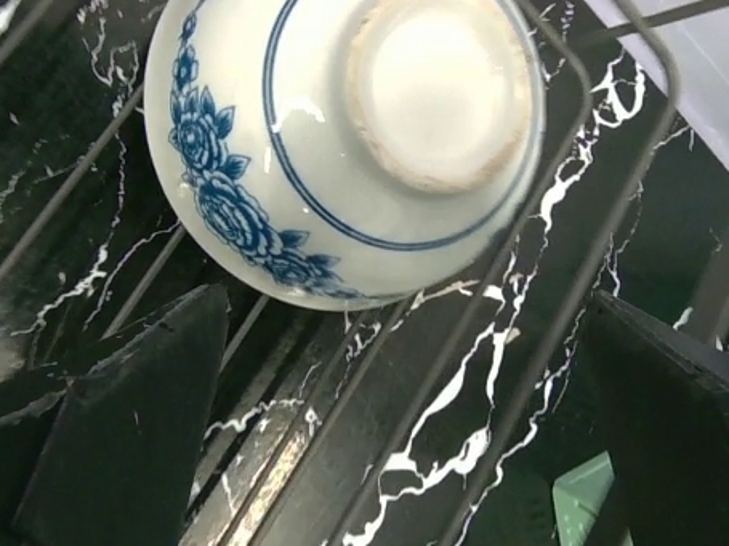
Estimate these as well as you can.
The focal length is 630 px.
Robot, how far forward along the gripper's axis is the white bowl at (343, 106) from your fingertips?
Roughly 27 millimetres.
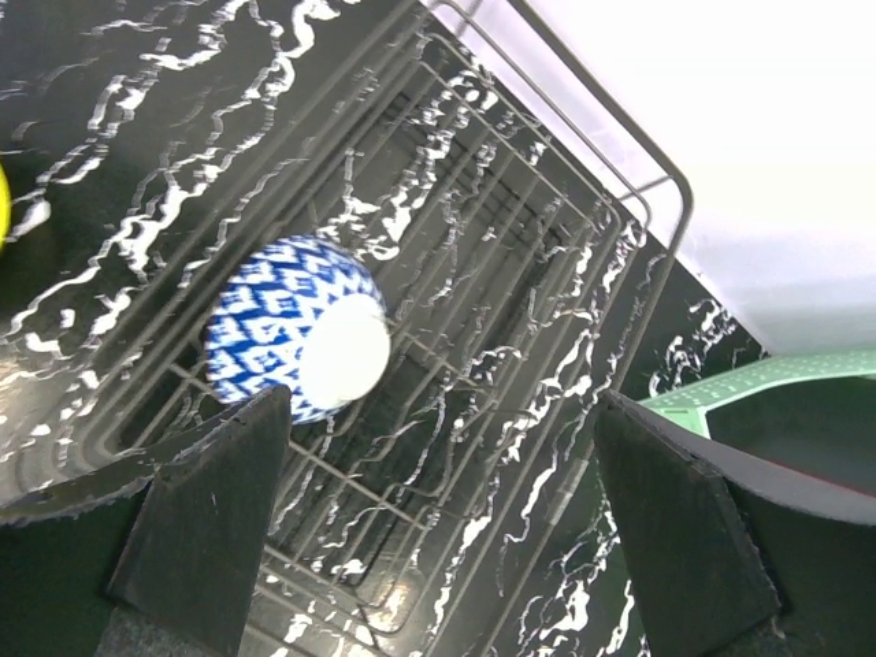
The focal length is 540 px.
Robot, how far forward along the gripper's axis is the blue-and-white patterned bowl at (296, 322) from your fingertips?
Roughly 101 millimetres.
